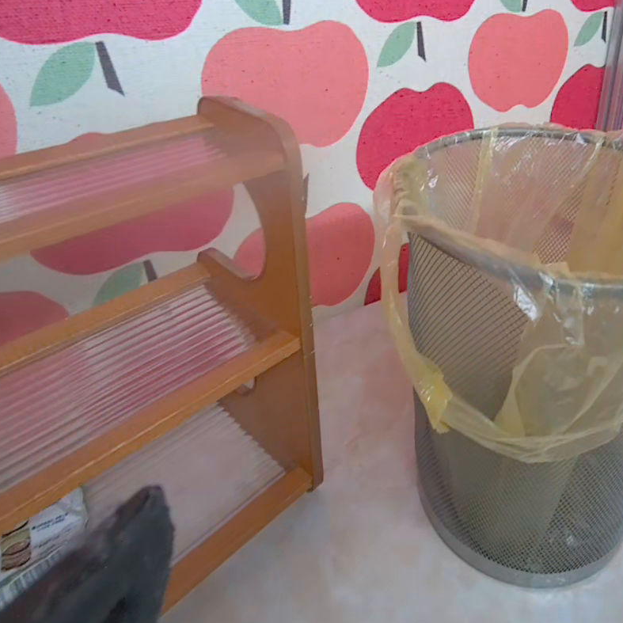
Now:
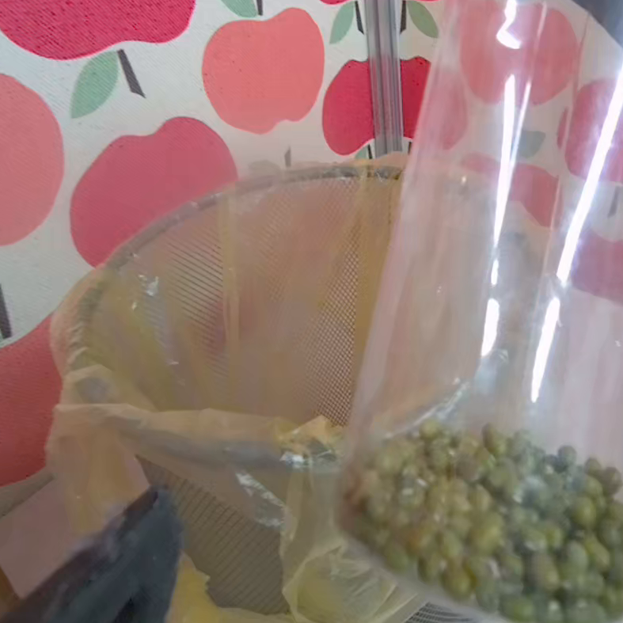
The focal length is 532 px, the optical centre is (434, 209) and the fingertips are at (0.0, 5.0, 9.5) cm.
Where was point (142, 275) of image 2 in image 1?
[430, 170]
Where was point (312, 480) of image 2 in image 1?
[554, 295]
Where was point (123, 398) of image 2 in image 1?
[428, 218]
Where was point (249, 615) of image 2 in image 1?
[466, 405]
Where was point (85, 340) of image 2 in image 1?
[405, 188]
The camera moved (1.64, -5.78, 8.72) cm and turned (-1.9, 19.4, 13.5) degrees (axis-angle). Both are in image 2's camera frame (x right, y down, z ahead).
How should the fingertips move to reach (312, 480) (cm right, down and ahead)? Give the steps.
Match in image 1: (554, 295)
Lens distortion: small
With the camera's turn undone = (554, 295) rotated by (1.9, -19.4, -13.5) degrees = (387, 267)
Parallax in y = 267 - 480 = -213 px
Pixels from centre = 267 - 209 = 58 px
Depth = (focal length * move down - pixels from centre * move ahead) / parallax = (532 * (-5.78) - 58 * 8.72) / (-213) = (-3074.96 - 505.76) / (-213) = -3580.72 / (-213) = 16.8 cm
Right of the camera ~ -3.9 cm
Down from the camera ~ 8.0 cm
Offset = (right, down, depth) - fingertips = (-3.9, 8.0, 16.8) - (0.0, 5.0, 9.5) = (-3.9, 3.0, 7.3) cm
Between the fingers? no
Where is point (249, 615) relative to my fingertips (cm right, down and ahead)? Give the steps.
Match in image 1: (466, 405)
Lens distortion: small
With the camera's turn undone = (466, 405) rotated by (1.9, -19.4, -13.5) degrees = (329, 398)
Parallax in y = 398 - 615 = -217 px
Pixels from centre = 398 - 209 = 189 px
Depth = (focal length * move down - pixels from centre * move ahead) / parallax = (532 * (-5.78) - 189 * 8.72) / (-217) = (-3074.96 - 1648.08) / (-217) = -4723.04 / (-217) = 21.8 cm
Right of the camera ~ -7.6 cm
Down from the camera ~ 15.6 cm
Offset = (right, down, depth) - fingertips = (-7.6, 15.6, 21.8) - (0.0, 5.0, 9.5) = (-7.6, 10.6, 12.3) cm
Between the fingers? no
